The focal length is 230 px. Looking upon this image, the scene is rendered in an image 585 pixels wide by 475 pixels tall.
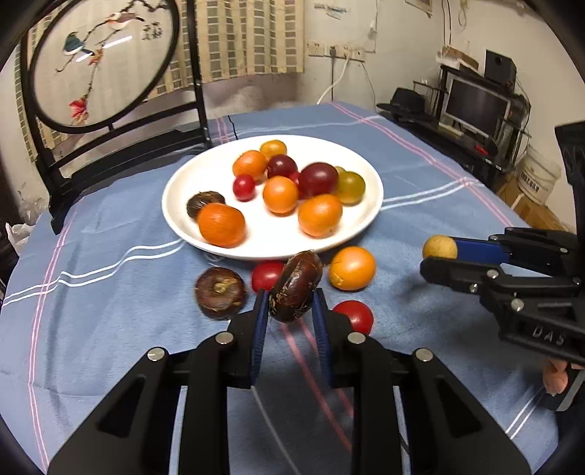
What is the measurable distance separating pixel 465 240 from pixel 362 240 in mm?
107

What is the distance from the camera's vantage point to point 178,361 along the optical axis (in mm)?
70

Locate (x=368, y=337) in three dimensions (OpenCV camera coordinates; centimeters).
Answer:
(3.0, 3.7, 7.6)

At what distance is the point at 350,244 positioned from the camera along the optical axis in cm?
21.3

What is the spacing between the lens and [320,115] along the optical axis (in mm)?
530

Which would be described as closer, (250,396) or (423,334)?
(250,396)

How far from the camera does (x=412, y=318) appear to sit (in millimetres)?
156

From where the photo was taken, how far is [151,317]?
0.520 ft

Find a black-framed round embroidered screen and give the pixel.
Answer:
[102, 59]

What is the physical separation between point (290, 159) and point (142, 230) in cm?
20.3

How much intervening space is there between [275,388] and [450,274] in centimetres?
13.0

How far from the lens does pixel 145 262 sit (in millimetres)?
197

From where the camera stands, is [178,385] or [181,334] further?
[181,334]

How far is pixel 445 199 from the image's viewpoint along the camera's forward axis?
10.51 inches

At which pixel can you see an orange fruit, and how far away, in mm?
(352, 268), 166 mm

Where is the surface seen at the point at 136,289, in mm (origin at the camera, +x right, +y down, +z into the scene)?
(-145, 47, 175)

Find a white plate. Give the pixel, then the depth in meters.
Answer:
(183, 216), 0.225 meters

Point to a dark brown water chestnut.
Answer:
(296, 287)

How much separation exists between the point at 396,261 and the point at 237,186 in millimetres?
187

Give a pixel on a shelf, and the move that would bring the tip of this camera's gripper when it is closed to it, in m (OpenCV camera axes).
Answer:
(461, 142), offset (0.777, -0.475, 0.586)

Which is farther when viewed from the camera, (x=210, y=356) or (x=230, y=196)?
(x=230, y=196)

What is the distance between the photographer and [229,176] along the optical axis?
0.299 metres

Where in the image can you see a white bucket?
[538, 179]
